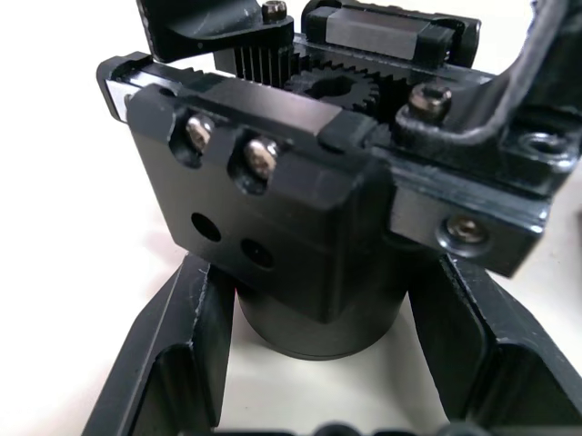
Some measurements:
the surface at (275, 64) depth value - 0.08 m
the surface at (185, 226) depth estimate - 0.06 m
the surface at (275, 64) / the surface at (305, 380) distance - 0.07 m
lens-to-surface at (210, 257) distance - 0.07 m
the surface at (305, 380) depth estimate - 0.09 m
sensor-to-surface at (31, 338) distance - 0.09 m
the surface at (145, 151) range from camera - 0.06 m
